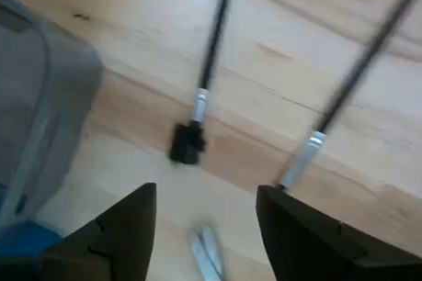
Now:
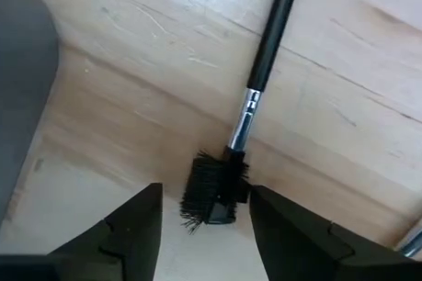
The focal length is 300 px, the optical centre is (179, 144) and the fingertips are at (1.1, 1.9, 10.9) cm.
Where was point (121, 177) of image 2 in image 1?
[134, 141]
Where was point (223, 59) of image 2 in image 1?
[186, 72]
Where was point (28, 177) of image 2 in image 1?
[80, 146]
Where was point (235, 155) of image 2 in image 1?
[196, 124]
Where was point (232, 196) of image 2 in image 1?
[195, 148]
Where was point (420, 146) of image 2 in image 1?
[293, 114]
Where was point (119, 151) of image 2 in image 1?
[132, 126]
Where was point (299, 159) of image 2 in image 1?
[232, 125]
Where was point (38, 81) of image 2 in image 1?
[89, 89]
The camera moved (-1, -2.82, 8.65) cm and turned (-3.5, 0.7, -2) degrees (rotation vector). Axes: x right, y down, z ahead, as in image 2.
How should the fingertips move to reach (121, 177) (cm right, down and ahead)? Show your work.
In image 1: (134, 141)
Lens distortion: small
Without the rotation = (134, 141) rotated by (3.5, -0.7, 2) degrees = (131, 121)
Disparity in y = 121 − 177 = -56 px
Pixels from centre = 121 − 144 = -23 px
Depth = (focal length × move down − pixels from centre × move ahead) ÷ disparity = (300 × (-2.82) − (-23) × 8.65) ÷ (-56) = (-846 − (-198.95)) ÷ (-56) = -647.05 ÷ (-56) = 11.6 cm
Right of the camera = (x − centre x) × depth ÷ focal length = (121 − 179) × 11.6 ÷ 300 = -2.2 cm
Down from the camera = (y − centre y) × depth ÷ focal length = (177 − 144) × 11.6 ÷ 300 = 1.3 cm
Offset = (right, down, depth) − fingertips = (-2.2, 1.3, 11.6) − (1.1, 1.9, 10.9) = (-3.3, -0.6, 0.7) cm
Between the fingers? maybe
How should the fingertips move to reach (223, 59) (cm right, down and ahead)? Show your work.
In image 1: (186, 72)
Lens distortion: small
Without the rotation = (186, 72) rotated by (3.5, -0.7, 2) degrees = (185, 53)
Disparity in x = 185 − 223 = -38 px
Pixels from centre = 185 − 179 = 6 px
Depth = (focal length × move right − pixels from centre × move ahead) ÷ disparity = (300 × (-1) − 6 × 8.65) ÷ (-38) = (-300 − 51.9) ÷ (-38) = -351.9 ÷ (-38) = 9.3 cm
Right of the camera = (x − centre x) × depth ÷ focal length = (223 − 179) × 9.3 ÷ 300 = 1.4 cm
Down from the camera = (y − centre y) × depth ÷ focal length = (59 − 144) × 9.3 ÷ 300 = -2.6 cm
Offset = (right, down, depth) − fingertips = (1.4, -2.6, 9.3) − (1.1, 1.9, 10.9) = (0.3, -4.5, -1.6) cm
Between the fingers? no
